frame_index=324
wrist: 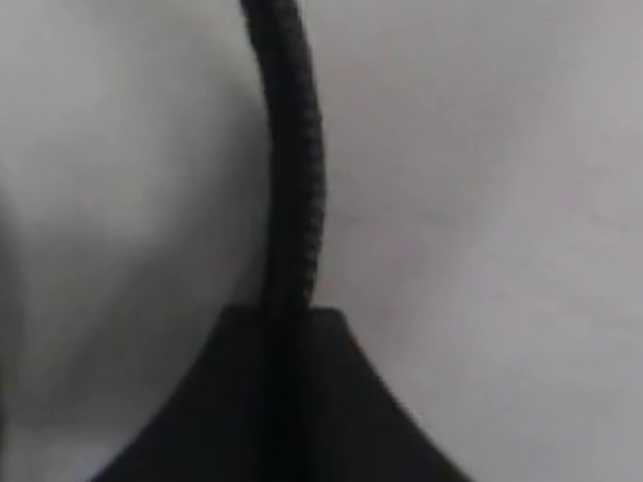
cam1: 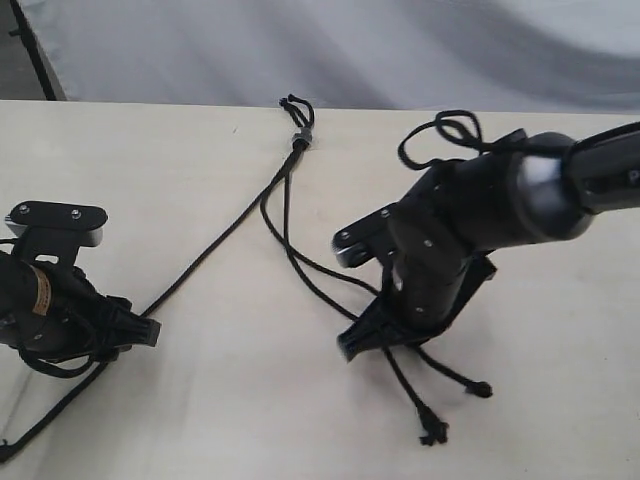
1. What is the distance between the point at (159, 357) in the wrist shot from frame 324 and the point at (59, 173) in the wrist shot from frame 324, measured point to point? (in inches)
1.1 inches
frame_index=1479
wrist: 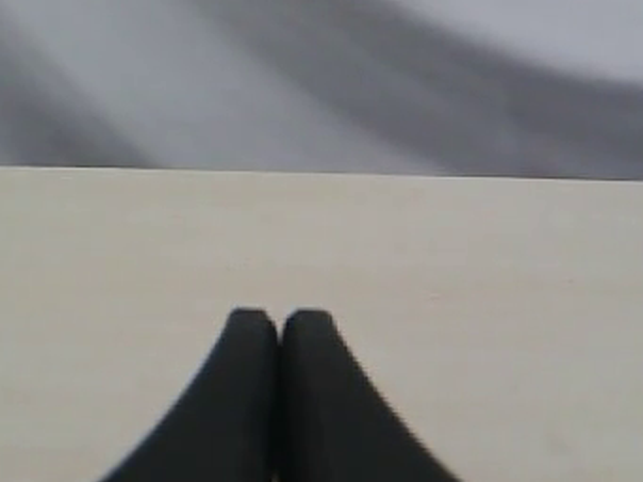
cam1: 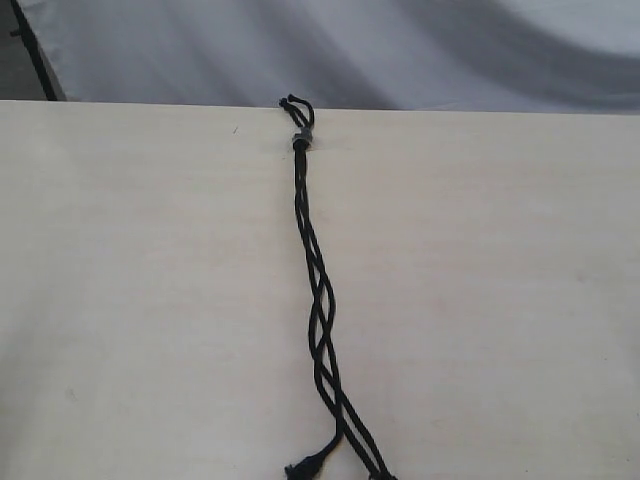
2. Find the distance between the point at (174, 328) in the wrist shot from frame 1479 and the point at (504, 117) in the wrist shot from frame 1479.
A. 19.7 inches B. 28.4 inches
A
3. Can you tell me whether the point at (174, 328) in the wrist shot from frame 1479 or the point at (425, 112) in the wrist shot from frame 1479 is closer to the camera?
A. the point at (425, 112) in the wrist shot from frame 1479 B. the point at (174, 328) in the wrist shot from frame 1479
B
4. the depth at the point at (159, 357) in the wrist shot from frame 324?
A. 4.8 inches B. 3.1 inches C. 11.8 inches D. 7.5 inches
A
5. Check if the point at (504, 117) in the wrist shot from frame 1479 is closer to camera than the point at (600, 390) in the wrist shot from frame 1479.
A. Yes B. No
B
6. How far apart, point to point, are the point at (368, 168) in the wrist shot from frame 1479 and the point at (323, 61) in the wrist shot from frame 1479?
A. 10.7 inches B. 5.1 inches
B
